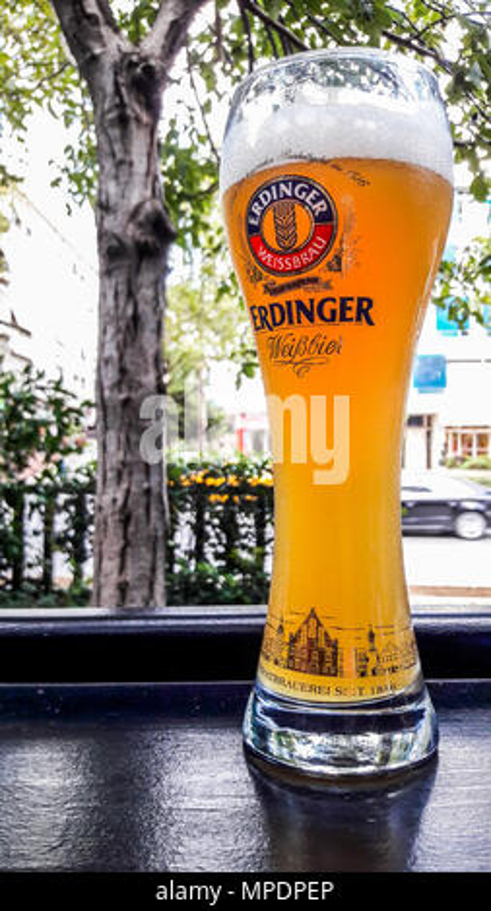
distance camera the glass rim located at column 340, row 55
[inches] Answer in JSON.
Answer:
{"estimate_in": 13.2}
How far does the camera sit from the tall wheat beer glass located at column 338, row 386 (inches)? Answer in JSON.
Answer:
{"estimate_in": 13.1}
